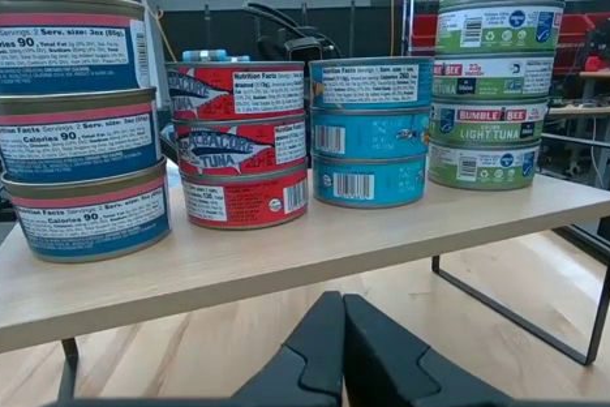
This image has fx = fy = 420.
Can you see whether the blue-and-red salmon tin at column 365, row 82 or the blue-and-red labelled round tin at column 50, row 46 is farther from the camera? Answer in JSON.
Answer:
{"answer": "blue-and-red salmon tin"}
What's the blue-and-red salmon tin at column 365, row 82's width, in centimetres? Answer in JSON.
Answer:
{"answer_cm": 3.0}
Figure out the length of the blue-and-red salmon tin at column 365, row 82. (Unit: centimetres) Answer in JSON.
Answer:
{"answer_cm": 7.6}
